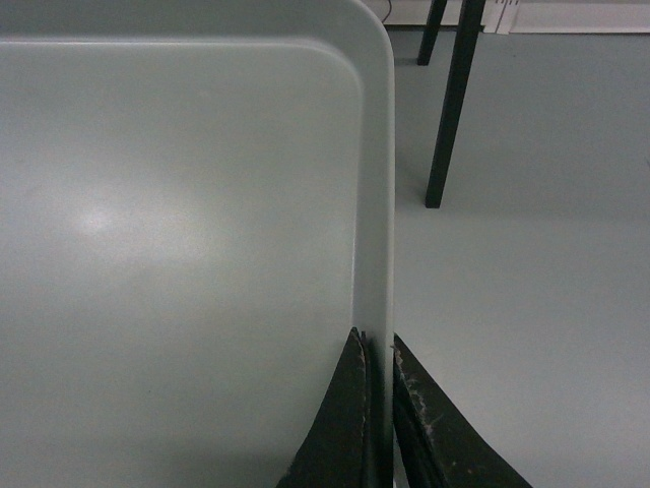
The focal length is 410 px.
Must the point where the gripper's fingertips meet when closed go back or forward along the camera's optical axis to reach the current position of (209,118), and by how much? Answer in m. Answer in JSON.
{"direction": "forward", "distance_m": 0.028}

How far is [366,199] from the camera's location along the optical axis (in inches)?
4.50

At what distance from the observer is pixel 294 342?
0.10 m

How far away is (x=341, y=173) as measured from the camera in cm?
12.3

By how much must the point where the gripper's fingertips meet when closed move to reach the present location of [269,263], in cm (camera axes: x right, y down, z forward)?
(-2.6, -2.0, 1.1)

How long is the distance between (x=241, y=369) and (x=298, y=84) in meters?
0.09

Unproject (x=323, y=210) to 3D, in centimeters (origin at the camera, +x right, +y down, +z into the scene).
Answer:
(-0.3, -1.2, 11.8)

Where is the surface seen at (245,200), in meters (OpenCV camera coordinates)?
(-0.025, -0.015, 0.119)

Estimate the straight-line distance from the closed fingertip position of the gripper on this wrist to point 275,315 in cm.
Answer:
2.5

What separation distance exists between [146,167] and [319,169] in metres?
0.05

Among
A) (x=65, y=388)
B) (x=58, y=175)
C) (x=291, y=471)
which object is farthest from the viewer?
(x=58, y=175)

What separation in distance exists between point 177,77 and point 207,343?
8.9 centimetres

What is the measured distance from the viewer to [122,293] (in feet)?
0.36

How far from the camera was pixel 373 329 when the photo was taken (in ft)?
0.31

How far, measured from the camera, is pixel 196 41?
5.51 inches

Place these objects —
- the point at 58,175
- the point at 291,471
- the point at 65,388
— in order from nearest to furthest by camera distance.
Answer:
the point at 291,471 < the point at 65,388 < the point at 58,175

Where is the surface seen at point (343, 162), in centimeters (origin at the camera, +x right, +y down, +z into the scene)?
(0.4, -2.7, 12.4)

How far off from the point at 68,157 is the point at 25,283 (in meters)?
0.04

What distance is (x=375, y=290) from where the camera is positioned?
9.9 cm

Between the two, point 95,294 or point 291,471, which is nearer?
point 291,471

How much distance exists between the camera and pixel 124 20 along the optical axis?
0.452 feet

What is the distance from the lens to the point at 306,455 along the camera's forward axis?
0.06 m

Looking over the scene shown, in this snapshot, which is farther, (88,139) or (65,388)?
(88,139)

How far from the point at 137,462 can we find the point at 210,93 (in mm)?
109

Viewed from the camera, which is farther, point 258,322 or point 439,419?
point 258,322

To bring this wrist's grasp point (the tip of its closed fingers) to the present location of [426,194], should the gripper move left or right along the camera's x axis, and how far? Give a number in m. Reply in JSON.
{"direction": "right", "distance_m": 0.214}
